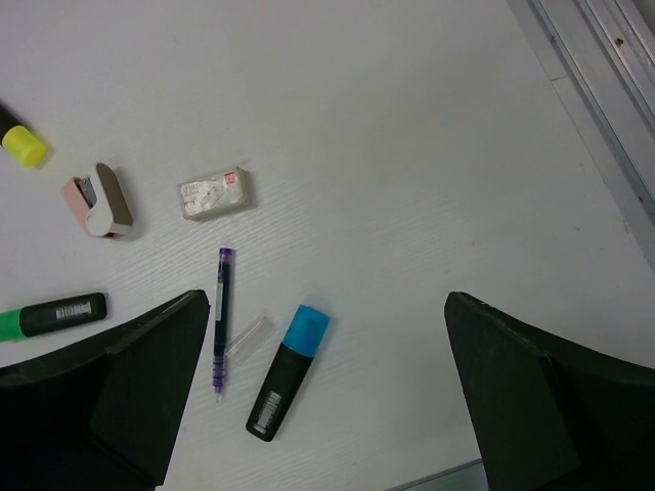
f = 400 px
(1) Estimate the distance from the camera to the blue-ended highlighter. Tell me briefly.
Solution: About 11.7 inches.
(2) What's the grasp width for the white eraser? Answer in a sentence.
Solution: I'd say 1.2 inches.
(3) In this image, is the blue-ended highlighter narrower than 0.5 inches?
Solution: no
(4) Sanity check: how long is the white eraser really? Answer in a sentence.
Solution: It comes to about 2.2 inches.
(5) What's the physical length of the blue-ended highlighter? Tell me briefly.
Solution: close to 4.1 inches
(6) what is distance between the purple pen at column 220, row 318 and the white eraser at column 213, row 193
Tell me briefly.
Solution: Just about 3.9 inches.
